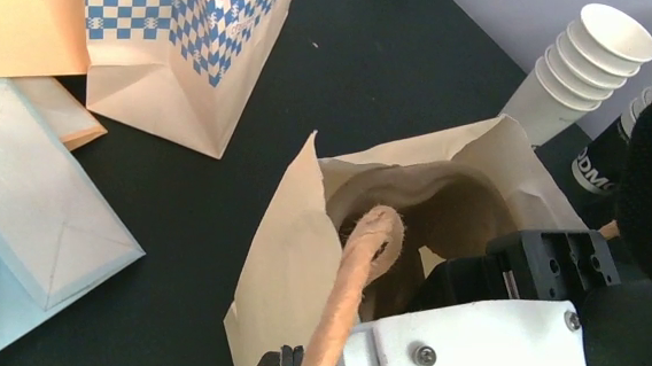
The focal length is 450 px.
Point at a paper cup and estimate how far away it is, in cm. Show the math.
Location: (559, 68)
Opposite edges: (544, 54), (603, 99)
Size in the image = √((603 − 544)² + (99 − 54)²) = 74 px
Actual size ≈ 8.1 cm
Distance from the camera = focal length × actual size ÷ size in the image = 450 × 8.1 ÷ 74 = 49.3 cm
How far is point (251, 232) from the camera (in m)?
0.453
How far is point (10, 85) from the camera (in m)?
0.402
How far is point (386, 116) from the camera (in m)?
0.579
